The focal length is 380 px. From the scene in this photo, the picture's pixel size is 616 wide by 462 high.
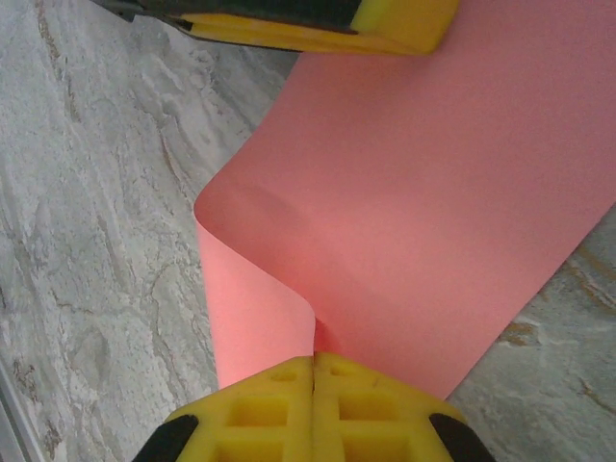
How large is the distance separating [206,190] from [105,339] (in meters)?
0.097

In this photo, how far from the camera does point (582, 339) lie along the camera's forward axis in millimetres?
81

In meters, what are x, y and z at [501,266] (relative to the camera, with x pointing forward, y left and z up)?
(0.089, -0.046, -0.008)

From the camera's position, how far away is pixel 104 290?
184mm

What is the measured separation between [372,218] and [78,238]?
17.0 centimetres

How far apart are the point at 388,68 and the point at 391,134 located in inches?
0.76

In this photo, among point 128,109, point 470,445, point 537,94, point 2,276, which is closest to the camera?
point 470,445

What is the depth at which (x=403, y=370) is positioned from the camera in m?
0.101

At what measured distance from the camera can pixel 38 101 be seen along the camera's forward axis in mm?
238

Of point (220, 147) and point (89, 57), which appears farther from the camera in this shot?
point (89, 57)

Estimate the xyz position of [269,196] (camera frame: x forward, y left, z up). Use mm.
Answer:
(127, 13, 12)

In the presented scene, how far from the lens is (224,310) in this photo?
0.134 metres

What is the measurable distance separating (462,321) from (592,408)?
3.0cm

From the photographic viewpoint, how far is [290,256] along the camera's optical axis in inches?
4.81

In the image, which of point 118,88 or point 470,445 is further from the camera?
point 118,88

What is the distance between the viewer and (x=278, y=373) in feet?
0.264

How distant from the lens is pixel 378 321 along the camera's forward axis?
105mm

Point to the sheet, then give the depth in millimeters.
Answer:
(443,183), 97 millimeters
